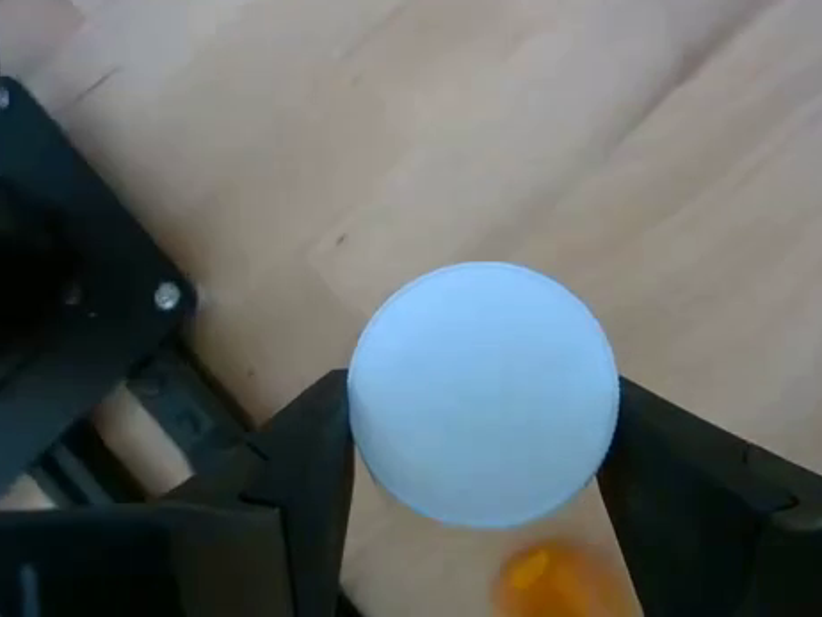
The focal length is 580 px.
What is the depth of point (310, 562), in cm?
8.0
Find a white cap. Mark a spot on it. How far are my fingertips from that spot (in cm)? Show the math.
Where the fingertips would meet: pixel (473, 403), depth ≈ 11.0 cm
White cap: pixel (483, 383), depth ≈ 9.4 cm
Forward = object depth - fingertip depth = 9.4 - 11.0 = -1.6 cm
Right of the fingertips ≈ 0.0 cm
Down from the fingertips ≈ -0.6 cm
Total distance = √(forward² + right² + down²) = √((-1.6)² + 0.0² + (-0.6)²) = 1.7 cm
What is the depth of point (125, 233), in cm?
21.7
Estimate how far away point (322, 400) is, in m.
0.090
